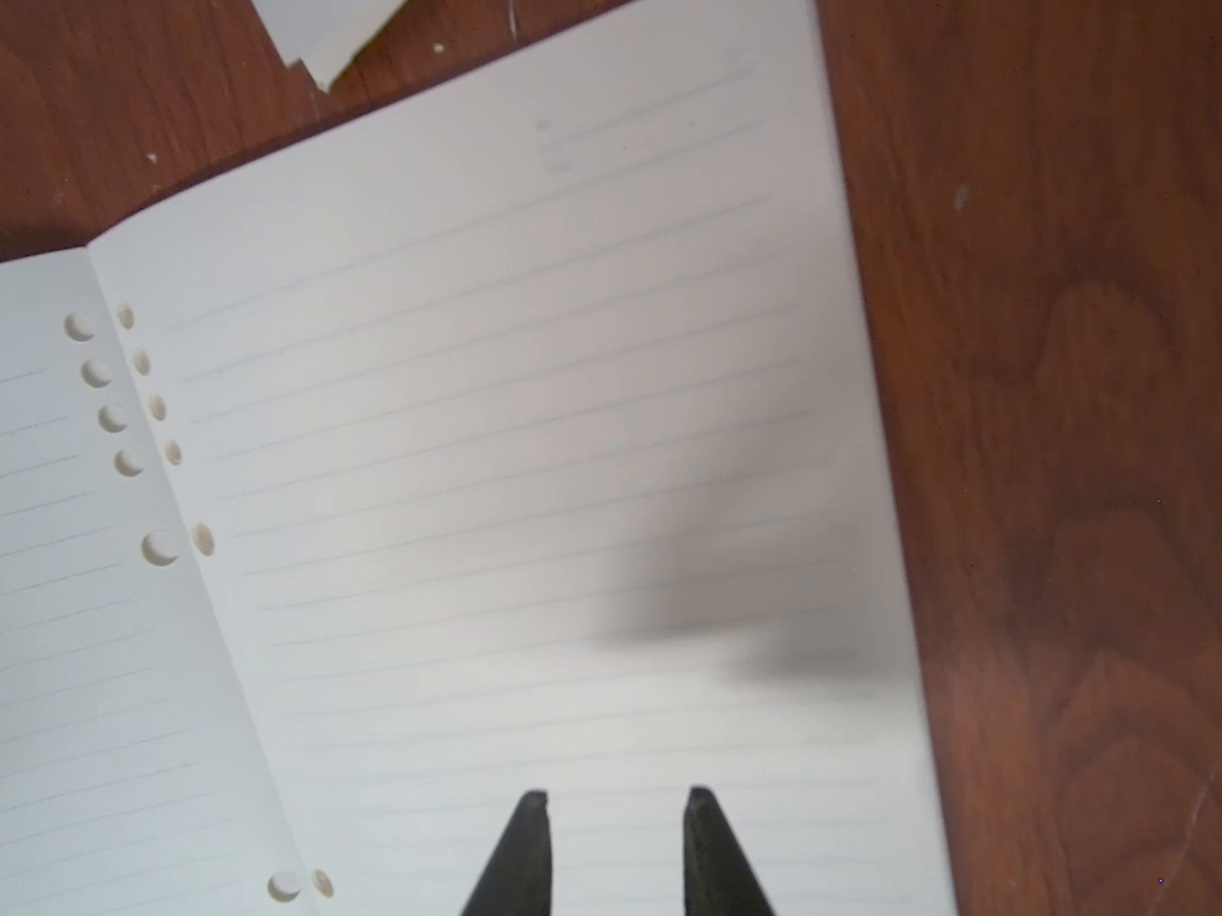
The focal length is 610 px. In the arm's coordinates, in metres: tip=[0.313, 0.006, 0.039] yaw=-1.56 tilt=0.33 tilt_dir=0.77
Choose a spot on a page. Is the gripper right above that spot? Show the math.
Page: at (503, 324)
Going straight down, the gripper lands at: (668, 721)
Error right in the image ≈ -0.032 m
Error up in the image ≈ 0.072 m
Image right, in the arm's axes = (cos(yaw), sin(yaw)) = (cos(-1.56), sin(-1.56)) = (0.011, -1.000)
Image up, in the arm's axes = (-sin(yaw), cos(yaw)) = (1.000, 0.011)
Move = error right · image right + error up · image up = -0.032 · (0.011, -1.000) + 0.072 · (1.000, 0.011) = (0.072, 0.033) m
Goal = tip + move = (0.313, 0.006) + (0.072, 0.033) = (0.385, 0.039) m
Length of the move = √(0.072² + 0.033²) = 0.079 m
Lined up (within 0.02 m)? 0.079 ≥ 0.02, so no
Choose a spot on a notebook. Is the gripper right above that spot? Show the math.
Notebook: at (308, 518)
Going straight down, the gripper lands at: (668, 721)
Error right in the image ≈ -0.079 m
Error up in the image ≈ 0.035 m
Image right, in the arm's axes = (cos(yaw), sin(yaw)) = (cos(-1.56), sin(-1.56)) = (0.011, -1.000)
Image up, in the arm's axes = (-sin(yaw), cos(yaw)) = (1.000, 0.011)
Move = error right · image right + error up · image up = -0.079 · (0.011, -1.000) + 0.035 · (1.000, 0.011) = (0.034, 0.079) m
Goal = tip + move = (0.313, 0.006) + (0.034, 0.079) = (0.347, 0.085) m
Length of the move = √(0.034² + 0.079²) = 0.086 m
Lined up (within 0.02 m)? 0.086 ≥ 0.02, so no
